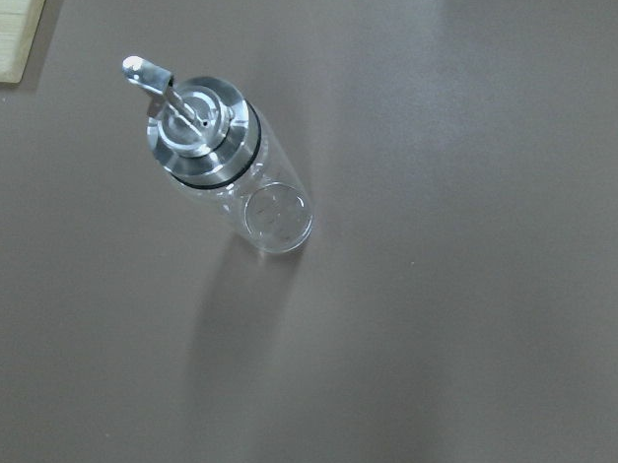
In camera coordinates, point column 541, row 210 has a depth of 34.1 cm.
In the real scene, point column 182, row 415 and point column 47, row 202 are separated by 22.2 cm, point to point.
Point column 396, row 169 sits 36.4 cm from the camera.
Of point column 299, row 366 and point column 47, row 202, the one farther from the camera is point column 47, row 202.
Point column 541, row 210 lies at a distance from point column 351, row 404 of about 20.3 cm.
